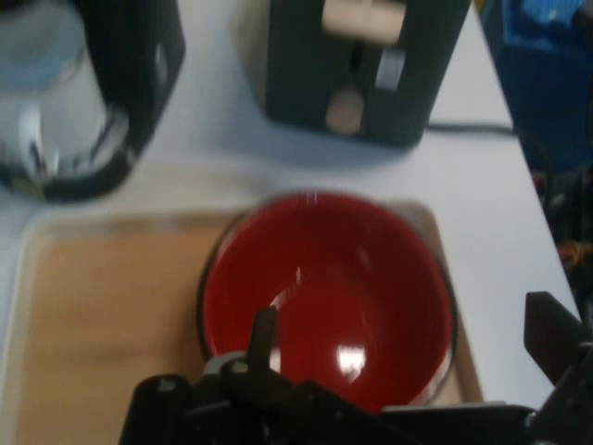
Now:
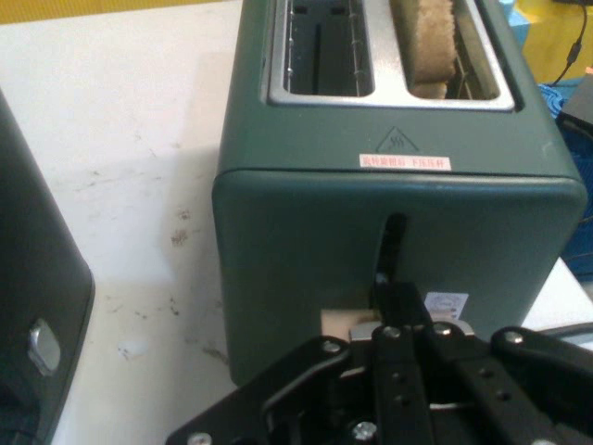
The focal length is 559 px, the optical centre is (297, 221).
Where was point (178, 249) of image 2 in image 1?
[241, 38]
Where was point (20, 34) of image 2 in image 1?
out of view
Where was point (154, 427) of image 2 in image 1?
[214, 131]
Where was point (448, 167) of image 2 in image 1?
out of view
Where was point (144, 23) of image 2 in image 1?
out of view
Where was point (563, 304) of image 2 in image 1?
[488, 118]
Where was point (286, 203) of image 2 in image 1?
out of view
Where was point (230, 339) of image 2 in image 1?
[268, 78]
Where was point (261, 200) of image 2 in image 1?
out of view
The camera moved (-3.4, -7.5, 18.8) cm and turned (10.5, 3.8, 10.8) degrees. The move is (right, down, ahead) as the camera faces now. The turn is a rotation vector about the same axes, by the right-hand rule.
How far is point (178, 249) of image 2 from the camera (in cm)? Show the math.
In image 1: (241, 38)
Lens distortion: small
With the camera's turn undone = (241, 38) rotated by (-10.5, -3.8, -10.8) degrees = (183, 161)
Disparity in y = 161 - 249 = -88 px
Pixels from centre = 161 - 221 = -60 px
Depth = (focal length · move down - pixels from centre · move ahead) / disparity = (559 · (-7.5) - (-60) · 18.8) / (-88) = (-4192.5 - (-1128)) / (-88) = -3064.5 / (-88) = 34.8 cm
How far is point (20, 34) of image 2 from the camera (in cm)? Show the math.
In image 1: out of view, so can't triangulate
Depth by eye ≈ 52.1 cm
